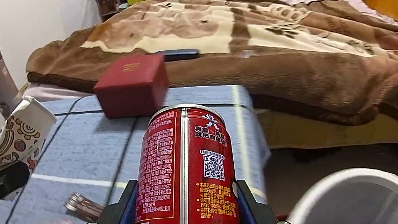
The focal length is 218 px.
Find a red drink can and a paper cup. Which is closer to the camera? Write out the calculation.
Red drink can: at (186, 198), depth: about 8.1 cm
Paper cup: at (20, 142), depth: about 12.2 cm
Depths: 8.1 < 12.2
Closer to the camera: red drink can
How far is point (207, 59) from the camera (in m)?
0.59
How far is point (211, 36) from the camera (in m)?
0.75
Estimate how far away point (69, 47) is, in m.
0.75
